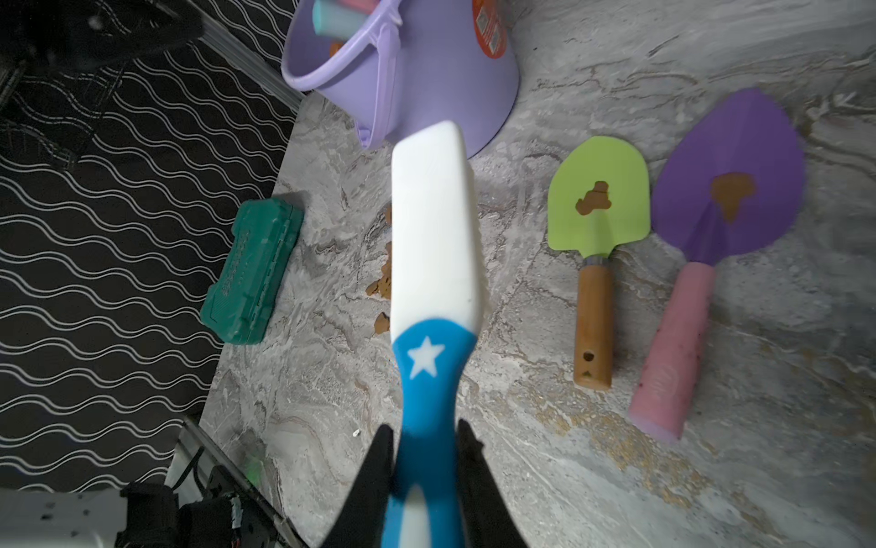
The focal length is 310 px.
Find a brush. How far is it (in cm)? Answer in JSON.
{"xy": [436, 313], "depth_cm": 10.0}
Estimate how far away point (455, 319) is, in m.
0.097
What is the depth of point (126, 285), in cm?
55.6
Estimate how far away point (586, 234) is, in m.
0.251
